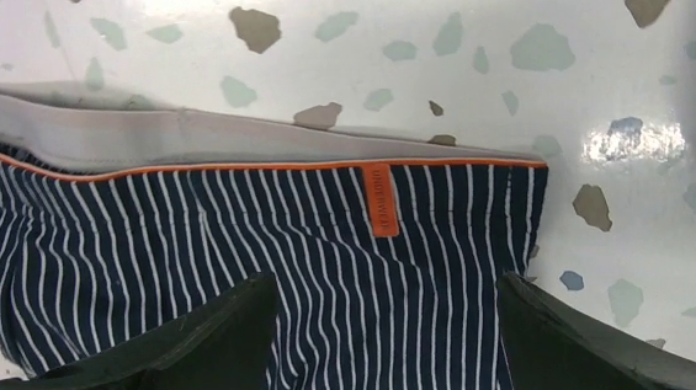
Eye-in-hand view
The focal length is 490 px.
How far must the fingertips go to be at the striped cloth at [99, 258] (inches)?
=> 5.3
